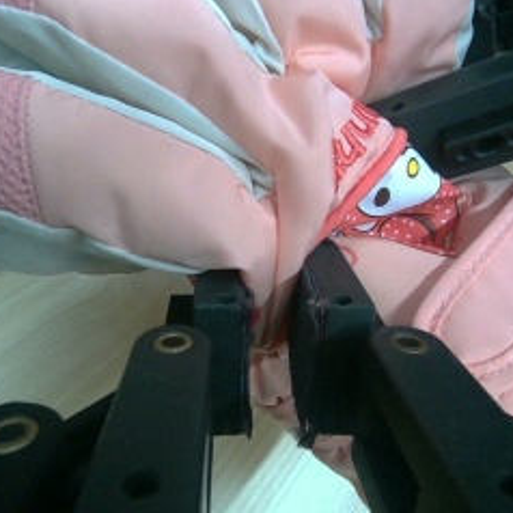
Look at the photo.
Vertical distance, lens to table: 22.7 cm
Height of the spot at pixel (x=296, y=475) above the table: 0.0 cm
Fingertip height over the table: 12.4 cm
